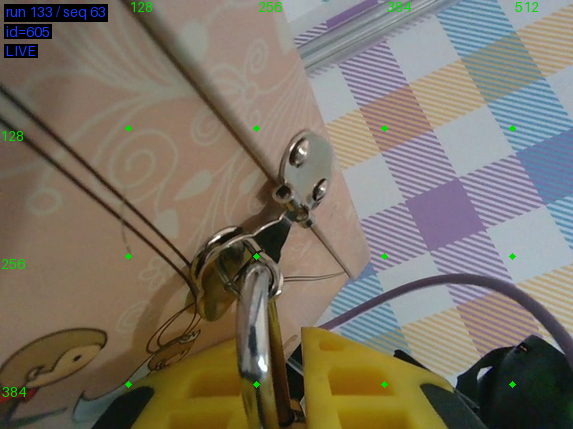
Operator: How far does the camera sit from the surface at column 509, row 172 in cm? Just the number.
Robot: 52.7
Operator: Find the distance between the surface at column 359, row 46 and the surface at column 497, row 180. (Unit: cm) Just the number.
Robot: 31.4
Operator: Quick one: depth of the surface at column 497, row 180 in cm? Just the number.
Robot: 53.0
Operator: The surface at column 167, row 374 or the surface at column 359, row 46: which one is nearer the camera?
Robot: surface at column 167, row 374
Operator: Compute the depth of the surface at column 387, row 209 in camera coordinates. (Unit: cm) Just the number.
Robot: 56.5
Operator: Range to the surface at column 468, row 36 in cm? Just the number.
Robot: 56.5
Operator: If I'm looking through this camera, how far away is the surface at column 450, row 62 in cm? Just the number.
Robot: 56.8
